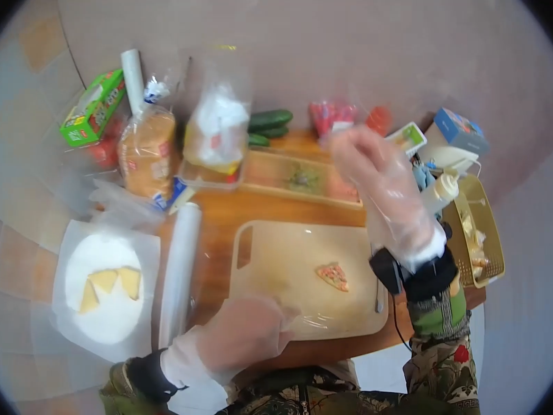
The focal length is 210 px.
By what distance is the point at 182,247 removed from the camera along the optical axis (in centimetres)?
36.2

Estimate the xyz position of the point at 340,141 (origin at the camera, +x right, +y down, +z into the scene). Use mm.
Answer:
(63, -65, 196)

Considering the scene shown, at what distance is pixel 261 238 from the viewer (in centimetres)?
42.8

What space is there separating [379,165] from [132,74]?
0.50 metres

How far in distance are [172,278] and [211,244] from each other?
10.4 cm

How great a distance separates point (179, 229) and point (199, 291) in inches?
4.80

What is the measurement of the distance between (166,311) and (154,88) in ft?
1.32

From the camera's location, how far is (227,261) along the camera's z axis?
38.6 centimetres

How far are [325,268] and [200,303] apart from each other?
0.810 feet

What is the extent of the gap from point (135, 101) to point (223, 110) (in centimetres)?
23.5

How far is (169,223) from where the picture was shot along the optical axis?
41.8 cm

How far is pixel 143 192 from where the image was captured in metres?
0.39

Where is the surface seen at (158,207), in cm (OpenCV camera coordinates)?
(-25.0, -0.2, 40.1)

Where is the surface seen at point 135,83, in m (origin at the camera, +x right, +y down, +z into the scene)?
(-0.305, -0.273, 0.328)

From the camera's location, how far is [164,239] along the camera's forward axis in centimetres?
40.5

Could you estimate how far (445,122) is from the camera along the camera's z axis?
1.367 feet

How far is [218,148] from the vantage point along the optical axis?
1.218 ft

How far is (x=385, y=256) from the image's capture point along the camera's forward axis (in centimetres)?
21.7
